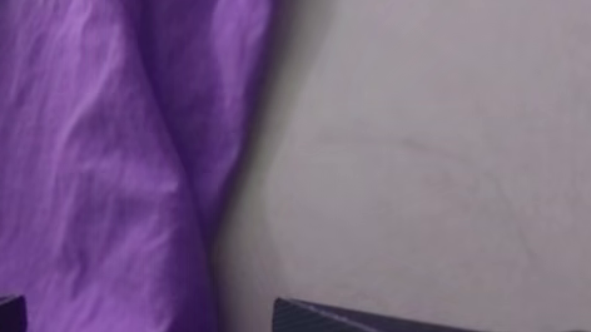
distance camera point <0, 117>
Tell me briefly.
Answer: 0.182 metres from the camera.
distance camera point <371, 103>
Tell me briefly.
Answer: 0.159 metres from the camera.
distance camera point <154, 308>
Tell me briefly.
Answer: 0.130 metres from the camera.
distance camera point <87, 244>
Tell me briefly.
Answer: 0.146 metres from the camera.
distance camera point <127, 80>
Tell me briefly.
Answer: 0.162 metres from the camera.
distance camera point <210, 262>
Tell me briefly.
Answer: 0.150 metres from the camera.
